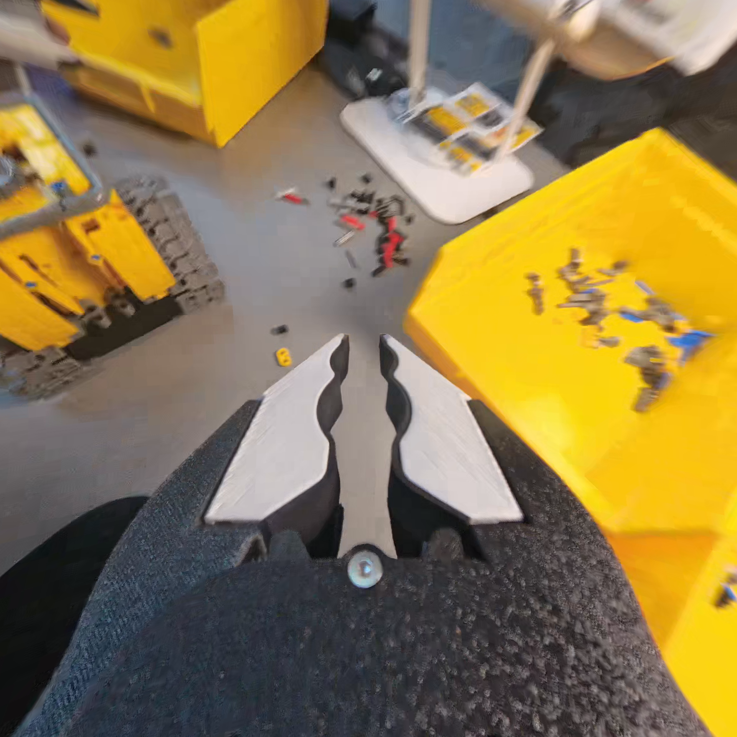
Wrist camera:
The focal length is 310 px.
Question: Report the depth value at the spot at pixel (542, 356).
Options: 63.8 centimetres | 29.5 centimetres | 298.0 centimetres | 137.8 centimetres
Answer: 29.5 centimetres

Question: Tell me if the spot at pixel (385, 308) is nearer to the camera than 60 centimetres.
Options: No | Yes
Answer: Yes

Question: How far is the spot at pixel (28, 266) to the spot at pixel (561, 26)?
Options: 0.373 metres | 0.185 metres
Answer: 0.373 metres

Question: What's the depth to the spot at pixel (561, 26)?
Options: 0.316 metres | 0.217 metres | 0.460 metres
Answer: 0.217 metres

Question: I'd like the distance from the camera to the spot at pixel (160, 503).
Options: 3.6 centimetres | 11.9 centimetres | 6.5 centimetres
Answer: 6.5 centimetres

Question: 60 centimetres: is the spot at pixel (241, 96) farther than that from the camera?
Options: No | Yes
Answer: No

